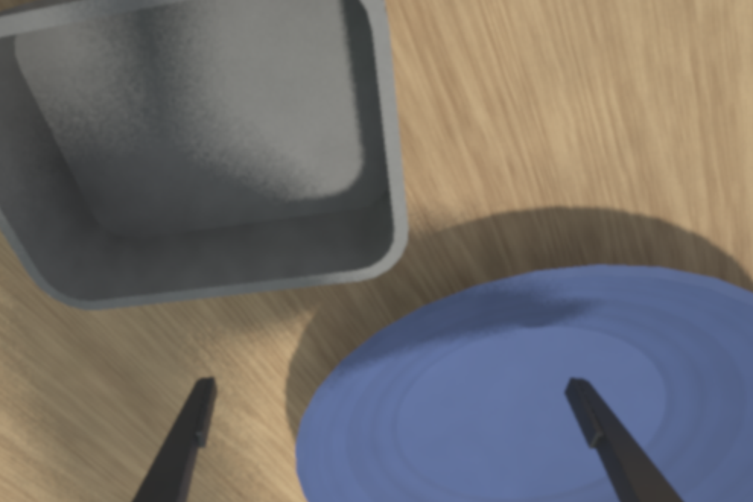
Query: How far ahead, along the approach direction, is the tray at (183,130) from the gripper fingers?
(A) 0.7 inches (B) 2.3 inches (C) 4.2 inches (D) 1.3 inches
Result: (D)
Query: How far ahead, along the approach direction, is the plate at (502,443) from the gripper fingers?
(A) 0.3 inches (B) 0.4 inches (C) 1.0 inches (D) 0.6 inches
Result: (C)
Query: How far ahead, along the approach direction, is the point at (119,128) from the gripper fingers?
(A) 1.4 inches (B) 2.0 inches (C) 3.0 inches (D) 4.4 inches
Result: (A)
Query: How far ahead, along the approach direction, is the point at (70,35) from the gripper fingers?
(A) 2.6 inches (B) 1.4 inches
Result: (B)
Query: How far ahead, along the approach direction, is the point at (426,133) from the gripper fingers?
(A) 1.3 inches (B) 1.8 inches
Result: (A)
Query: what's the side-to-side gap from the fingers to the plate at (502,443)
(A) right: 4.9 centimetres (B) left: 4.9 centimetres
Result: (A)
